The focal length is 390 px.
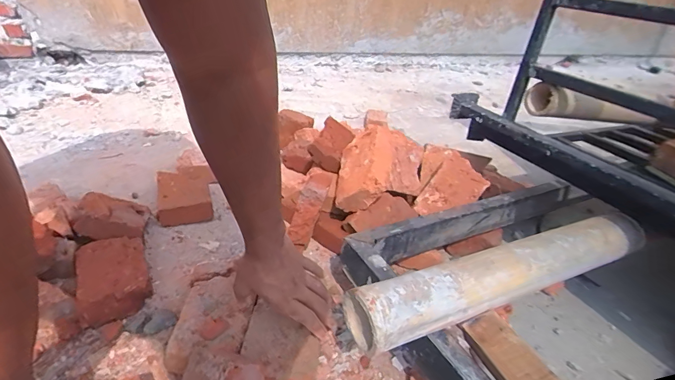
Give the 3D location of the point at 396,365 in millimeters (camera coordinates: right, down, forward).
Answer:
(90, 269, 601)

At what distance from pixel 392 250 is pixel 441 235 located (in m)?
0.11

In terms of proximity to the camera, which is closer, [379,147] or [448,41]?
[379,147]

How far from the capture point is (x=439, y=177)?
0.84 metres

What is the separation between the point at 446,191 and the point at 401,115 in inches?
33.07

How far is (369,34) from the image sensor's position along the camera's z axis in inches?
75.07

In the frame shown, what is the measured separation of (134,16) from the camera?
4.827 ft

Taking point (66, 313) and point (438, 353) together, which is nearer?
point (438, 353)

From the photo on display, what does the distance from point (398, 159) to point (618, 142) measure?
1.584 ft

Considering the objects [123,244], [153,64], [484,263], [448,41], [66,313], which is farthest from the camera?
[448,41]

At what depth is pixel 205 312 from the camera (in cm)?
58.6

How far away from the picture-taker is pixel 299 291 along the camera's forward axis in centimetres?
52.3

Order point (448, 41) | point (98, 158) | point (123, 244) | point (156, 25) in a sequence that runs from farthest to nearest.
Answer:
point (448, 41) → point (98, 158) → point (123, 244) → point (156, 25)

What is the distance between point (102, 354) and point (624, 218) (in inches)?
34.26

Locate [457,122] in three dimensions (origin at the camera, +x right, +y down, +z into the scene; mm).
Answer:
(462, -258, 1500)

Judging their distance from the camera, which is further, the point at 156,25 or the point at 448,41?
the point at 448,41

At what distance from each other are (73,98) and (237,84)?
1.30 metres

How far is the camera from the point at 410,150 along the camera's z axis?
0.83 meters

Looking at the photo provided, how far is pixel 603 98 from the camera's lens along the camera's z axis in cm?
62.5

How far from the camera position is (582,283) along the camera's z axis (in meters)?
0.79

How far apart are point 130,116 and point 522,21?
185.7 centimetres

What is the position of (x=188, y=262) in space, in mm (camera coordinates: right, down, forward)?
(-285, 138, 746)

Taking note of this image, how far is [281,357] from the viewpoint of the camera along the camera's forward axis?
20.73 inches
